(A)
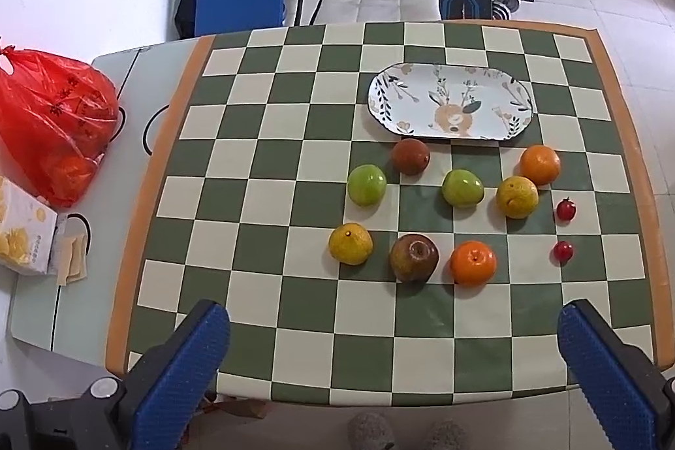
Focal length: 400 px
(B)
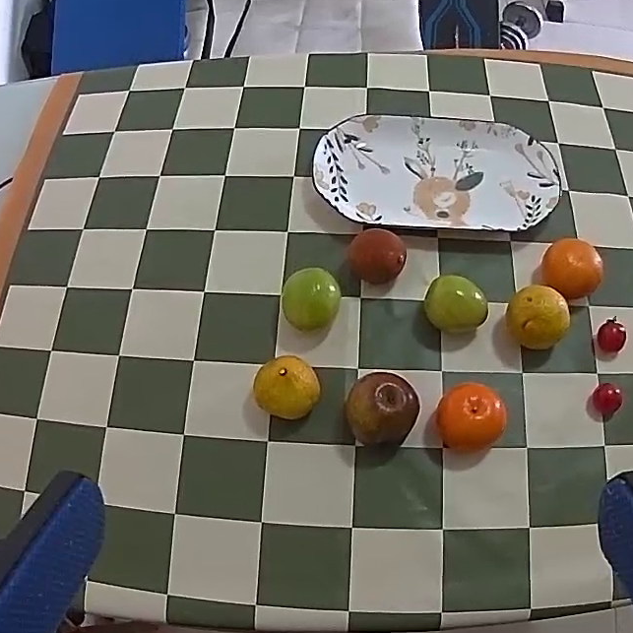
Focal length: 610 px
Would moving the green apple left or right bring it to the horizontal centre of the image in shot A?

Left

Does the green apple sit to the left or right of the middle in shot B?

Right

